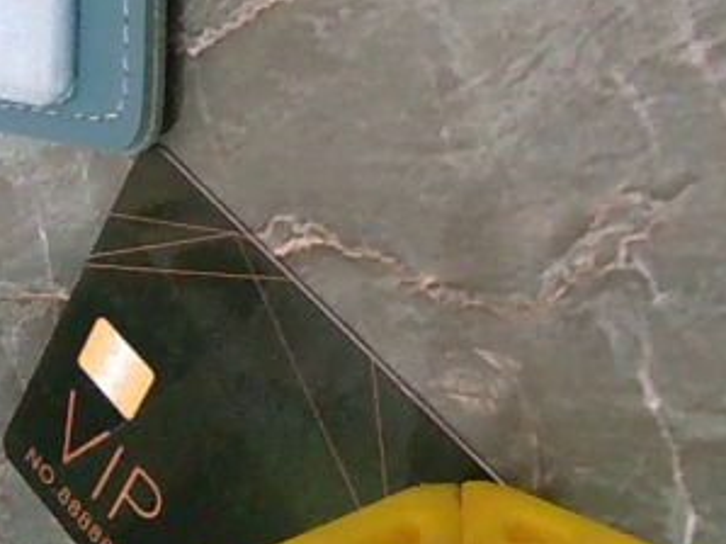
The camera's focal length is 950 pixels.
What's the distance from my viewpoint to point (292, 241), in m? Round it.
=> 0.10 m
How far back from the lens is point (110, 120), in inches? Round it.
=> 4 in
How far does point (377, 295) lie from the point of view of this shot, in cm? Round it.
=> 10 cm
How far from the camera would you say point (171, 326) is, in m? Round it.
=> 0.12 m
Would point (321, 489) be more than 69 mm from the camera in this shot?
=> yes
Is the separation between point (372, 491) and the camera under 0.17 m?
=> yes
